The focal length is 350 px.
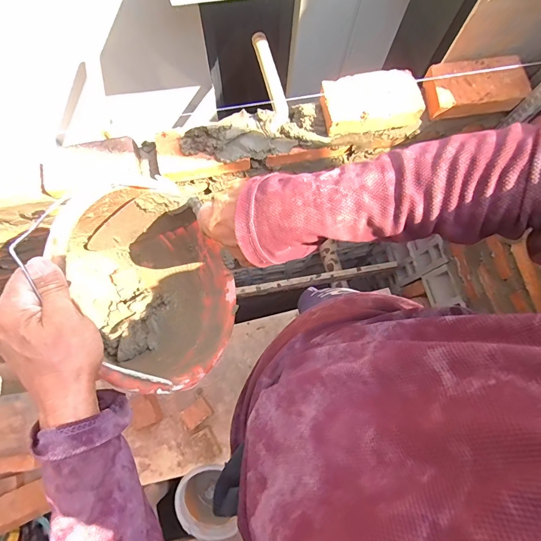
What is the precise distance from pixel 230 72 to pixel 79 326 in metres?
2.206

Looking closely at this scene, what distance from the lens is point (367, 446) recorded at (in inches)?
8.63

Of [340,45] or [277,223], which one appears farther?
[340,45]

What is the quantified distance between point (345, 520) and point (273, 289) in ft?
3.987

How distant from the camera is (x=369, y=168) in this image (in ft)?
0.939

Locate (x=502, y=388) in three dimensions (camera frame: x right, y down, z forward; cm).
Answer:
(11.9, 6.0, 18.0)

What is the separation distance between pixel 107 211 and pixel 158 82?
5.906 feet

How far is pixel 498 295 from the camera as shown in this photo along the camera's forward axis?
3.100ft

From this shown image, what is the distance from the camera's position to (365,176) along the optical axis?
0.927 ft

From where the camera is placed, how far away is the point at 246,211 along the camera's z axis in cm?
31.5

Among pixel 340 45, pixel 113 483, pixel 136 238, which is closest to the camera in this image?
pixel 113 483

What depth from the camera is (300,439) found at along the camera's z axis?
26.3cm

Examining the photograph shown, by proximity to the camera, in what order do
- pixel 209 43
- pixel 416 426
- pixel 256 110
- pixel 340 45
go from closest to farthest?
pixel 416 426 → pixel 256 110 → pixel 340 45 → pixel 209 43

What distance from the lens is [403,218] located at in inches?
11.14

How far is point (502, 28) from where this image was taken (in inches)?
26.61

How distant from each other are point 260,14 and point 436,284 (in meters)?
1.574

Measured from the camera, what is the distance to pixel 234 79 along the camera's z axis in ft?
6.999

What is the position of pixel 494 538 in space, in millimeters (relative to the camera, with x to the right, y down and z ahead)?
(88, 105, 138)

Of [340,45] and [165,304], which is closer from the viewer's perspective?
[165,304]

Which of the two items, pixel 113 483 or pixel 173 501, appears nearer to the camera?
pixel 113 483

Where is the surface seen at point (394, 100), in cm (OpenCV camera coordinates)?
(24.0, -32.9, 68.3)

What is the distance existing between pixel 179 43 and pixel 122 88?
36.6 centimetres

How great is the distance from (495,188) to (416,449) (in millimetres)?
189
